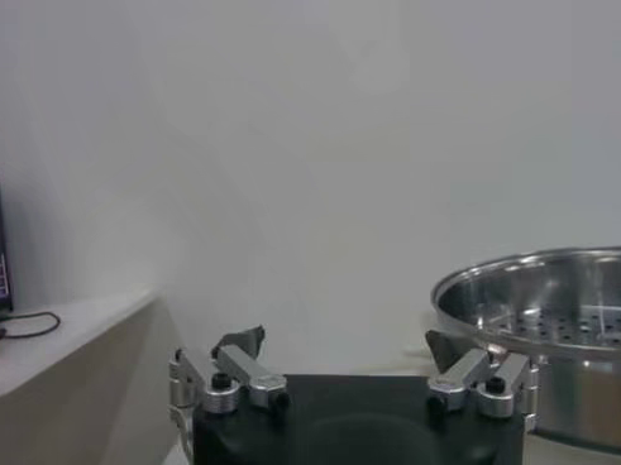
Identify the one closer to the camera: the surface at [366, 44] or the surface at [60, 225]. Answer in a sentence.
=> Of the surface at [60, 225] and the surface at [366, 44], the one nearer the lens is the surface at [366, 44].
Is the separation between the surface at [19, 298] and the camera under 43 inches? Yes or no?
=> Yes
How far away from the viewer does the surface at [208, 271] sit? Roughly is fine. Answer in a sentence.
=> The surface at [208, 271] is at a depth of 30 inches.
